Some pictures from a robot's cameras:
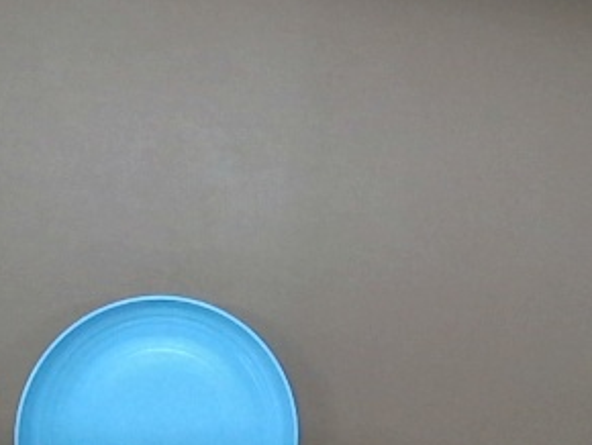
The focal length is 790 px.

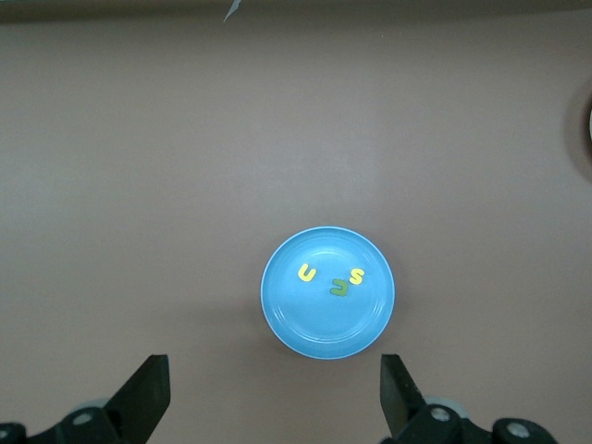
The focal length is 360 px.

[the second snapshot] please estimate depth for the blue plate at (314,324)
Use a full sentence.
As far as I can tell, the blue plate at (314,324) is 0.545 m from the camera.
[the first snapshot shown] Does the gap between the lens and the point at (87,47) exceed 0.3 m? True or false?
True
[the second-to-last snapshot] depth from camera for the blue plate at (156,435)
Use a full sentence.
The blue plate at (156,435) appears at a camera distance of 0.568 m.
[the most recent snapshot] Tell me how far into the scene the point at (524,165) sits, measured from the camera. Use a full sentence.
The scene depth at the point at (524,165) is 0.549 m.
